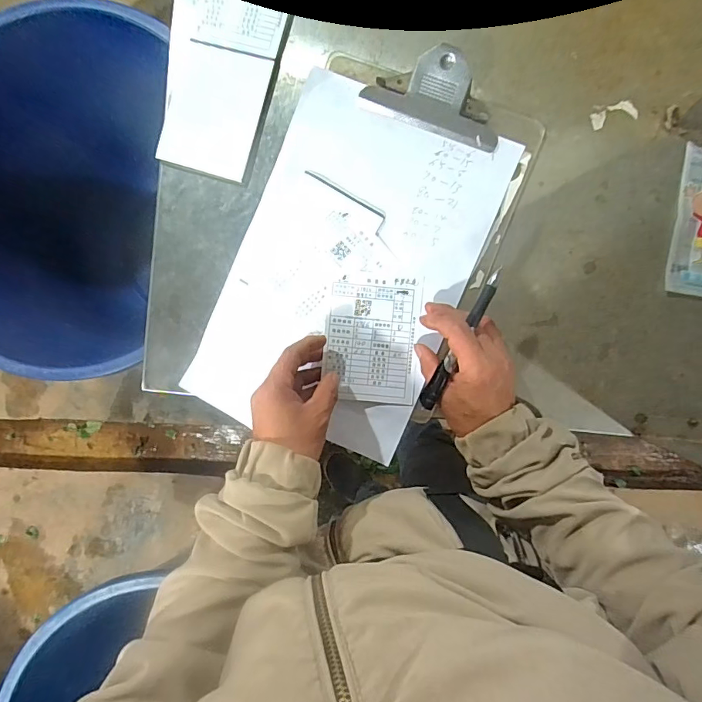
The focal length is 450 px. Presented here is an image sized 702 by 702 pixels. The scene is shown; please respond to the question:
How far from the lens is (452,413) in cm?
39.7

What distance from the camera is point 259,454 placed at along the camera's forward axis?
355 millimetres

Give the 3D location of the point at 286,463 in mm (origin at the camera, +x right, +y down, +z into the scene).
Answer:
(-50, 87, 346)

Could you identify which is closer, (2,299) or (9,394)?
(2,299)

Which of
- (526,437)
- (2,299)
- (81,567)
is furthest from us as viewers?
(81,567)

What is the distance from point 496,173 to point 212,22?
1.053 feet

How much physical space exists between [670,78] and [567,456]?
0.376 metres

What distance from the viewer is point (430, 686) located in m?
0.194

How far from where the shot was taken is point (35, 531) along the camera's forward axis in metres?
1.283

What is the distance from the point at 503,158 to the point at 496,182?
23 mm

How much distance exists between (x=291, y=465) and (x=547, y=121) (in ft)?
1.314

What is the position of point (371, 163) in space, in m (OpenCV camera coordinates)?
(0.020, -0.186, 0.444)

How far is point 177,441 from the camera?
133.7cm

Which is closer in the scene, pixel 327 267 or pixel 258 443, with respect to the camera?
pixel 258 443

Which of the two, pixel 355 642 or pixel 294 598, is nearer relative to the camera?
pixel 355 642

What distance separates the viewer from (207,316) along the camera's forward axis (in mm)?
458

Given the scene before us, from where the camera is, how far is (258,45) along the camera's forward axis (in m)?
0.450

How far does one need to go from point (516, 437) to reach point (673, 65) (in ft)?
1.272

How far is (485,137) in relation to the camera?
17.06 inches

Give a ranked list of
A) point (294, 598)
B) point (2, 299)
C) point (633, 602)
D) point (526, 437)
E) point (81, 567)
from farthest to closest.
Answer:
point (81, 567) > point (2, 299) > point (526, 437) > point (633, 602) > point (294, 598)

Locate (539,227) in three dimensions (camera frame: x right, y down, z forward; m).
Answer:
(0.184, -0.120, 0.435)

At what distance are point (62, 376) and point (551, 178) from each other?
81.4 cm

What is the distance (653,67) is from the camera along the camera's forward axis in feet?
1.411
